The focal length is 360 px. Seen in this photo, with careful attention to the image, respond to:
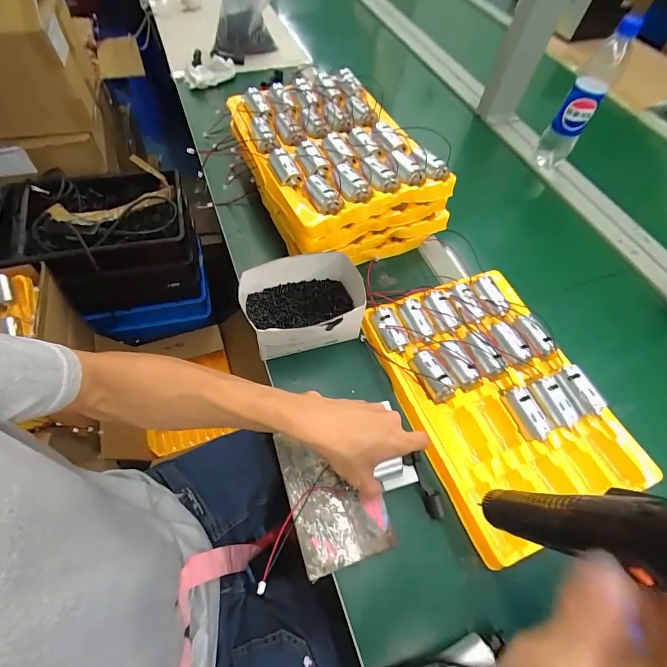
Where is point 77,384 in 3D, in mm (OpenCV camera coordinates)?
(-223, 45, 304)

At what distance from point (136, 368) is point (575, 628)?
1.170ft

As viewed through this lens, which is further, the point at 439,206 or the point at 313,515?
the point at 439,206

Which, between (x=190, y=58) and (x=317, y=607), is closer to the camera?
(x=317, y=607)

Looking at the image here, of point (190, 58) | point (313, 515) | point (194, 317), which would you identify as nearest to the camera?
point (313, 515)

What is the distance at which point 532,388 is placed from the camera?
0.460m

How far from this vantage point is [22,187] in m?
0.801

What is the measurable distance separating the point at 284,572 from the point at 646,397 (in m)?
0.680

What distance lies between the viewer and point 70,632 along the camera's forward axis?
209 mm

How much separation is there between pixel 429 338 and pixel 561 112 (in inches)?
21.45

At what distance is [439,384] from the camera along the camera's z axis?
1.423 ft

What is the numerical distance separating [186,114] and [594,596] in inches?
35.86

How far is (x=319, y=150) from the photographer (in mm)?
496

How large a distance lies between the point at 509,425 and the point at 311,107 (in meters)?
0.548

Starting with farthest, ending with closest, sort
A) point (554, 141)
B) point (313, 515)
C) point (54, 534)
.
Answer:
point (554, 141)
point (313, 515)
point (54, 534)

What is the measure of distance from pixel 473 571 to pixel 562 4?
3.151ft

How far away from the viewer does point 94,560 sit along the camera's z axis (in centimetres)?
26.3

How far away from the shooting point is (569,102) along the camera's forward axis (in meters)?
0.661

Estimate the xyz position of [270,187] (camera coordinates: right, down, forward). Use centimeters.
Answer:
(-8.9, -20.3, 49.3)

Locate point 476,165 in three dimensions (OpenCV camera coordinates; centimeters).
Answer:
(35.5, -41.8, 89.9)

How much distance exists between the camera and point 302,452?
1.332ft

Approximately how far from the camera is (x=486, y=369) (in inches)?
18.23

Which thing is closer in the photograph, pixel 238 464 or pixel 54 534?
pixel 54 534
